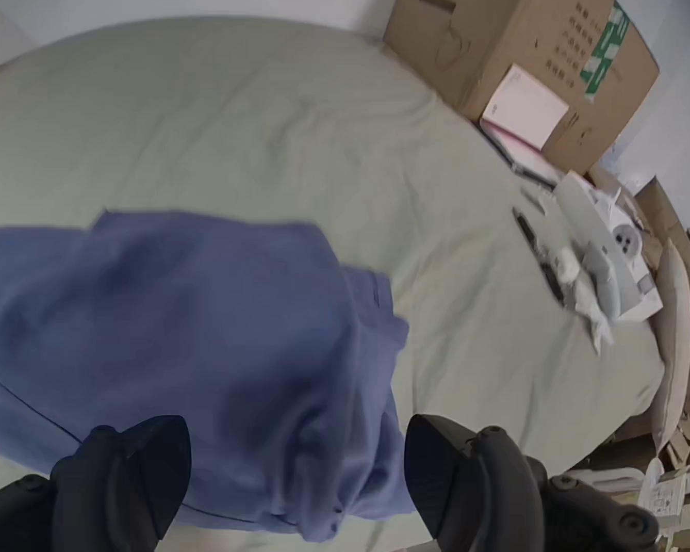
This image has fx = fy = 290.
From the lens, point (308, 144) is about 285 mm away.
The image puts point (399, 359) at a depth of 190 mm.
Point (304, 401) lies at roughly 178 mm from the camera.
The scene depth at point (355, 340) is 205 mm.
